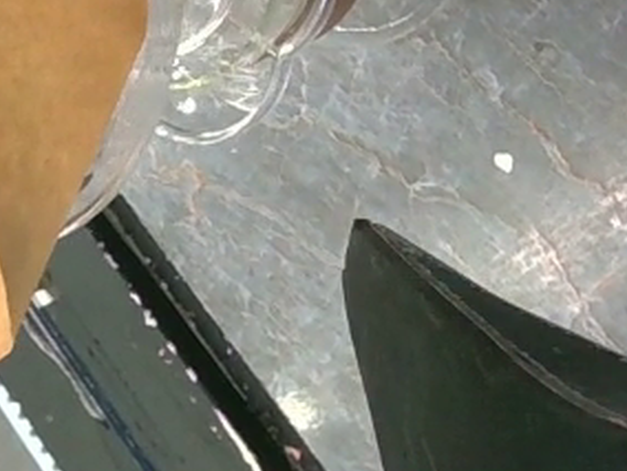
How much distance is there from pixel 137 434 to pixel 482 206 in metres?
0.21

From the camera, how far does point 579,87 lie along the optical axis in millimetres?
339

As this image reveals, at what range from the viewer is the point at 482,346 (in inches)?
3.97

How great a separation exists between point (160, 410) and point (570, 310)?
0.20 meters

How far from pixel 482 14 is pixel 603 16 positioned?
0.04 m

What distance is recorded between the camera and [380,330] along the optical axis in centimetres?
13.7

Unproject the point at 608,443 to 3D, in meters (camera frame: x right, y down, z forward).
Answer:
(0.021, 0.015, 0.076)

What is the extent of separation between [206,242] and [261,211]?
1.30 inches

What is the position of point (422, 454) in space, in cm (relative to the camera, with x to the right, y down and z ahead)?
(1.2, 2.5, 12.0)

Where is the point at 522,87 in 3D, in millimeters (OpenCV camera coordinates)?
(71, -52, 347)

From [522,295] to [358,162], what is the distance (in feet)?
0.25

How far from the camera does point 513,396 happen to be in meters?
0.09

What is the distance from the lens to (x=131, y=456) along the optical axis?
1.567ft

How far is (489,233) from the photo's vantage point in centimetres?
36.9

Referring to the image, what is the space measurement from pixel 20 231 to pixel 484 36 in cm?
23.1

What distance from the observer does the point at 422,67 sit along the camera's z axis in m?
0.36

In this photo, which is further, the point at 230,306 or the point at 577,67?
the point at 230,306

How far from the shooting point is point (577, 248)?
35.8 cm

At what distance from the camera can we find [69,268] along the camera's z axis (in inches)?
18.22
